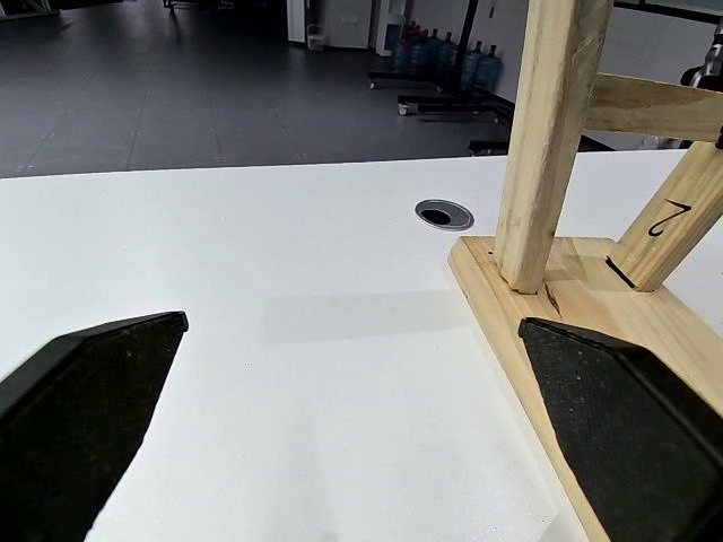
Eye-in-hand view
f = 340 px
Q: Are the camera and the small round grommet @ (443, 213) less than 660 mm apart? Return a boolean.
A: true
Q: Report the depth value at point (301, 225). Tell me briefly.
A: Looks like 307 mm.
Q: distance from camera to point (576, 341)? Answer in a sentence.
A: I'd say 73 mm.
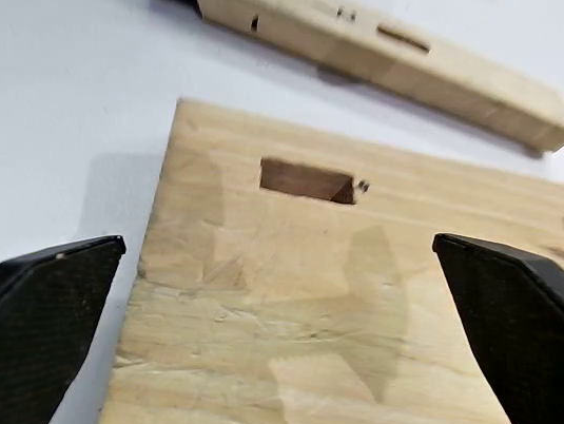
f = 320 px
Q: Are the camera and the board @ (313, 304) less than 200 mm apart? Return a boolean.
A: true
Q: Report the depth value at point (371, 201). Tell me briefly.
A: Looks like 121 mm.
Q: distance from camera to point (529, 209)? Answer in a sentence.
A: I'd say 128 mm.
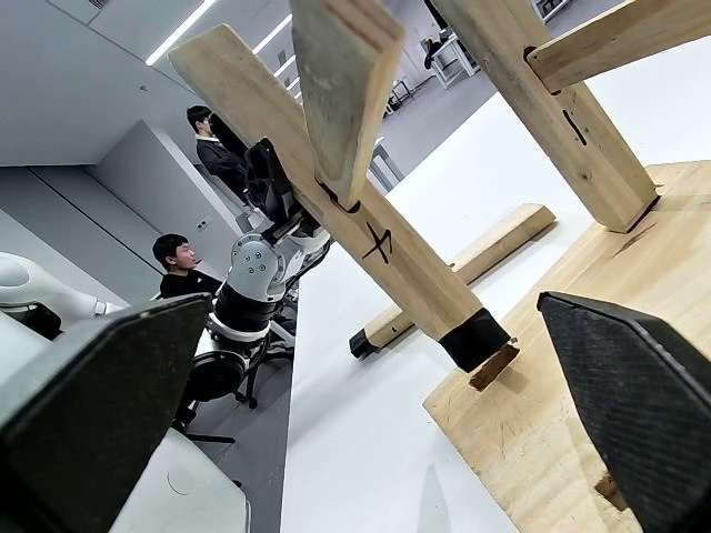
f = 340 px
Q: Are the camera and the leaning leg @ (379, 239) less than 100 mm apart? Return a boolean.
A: false
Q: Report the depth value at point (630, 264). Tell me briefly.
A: Looks like 193 mm.
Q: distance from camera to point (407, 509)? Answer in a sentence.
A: I'd say 211 mm.
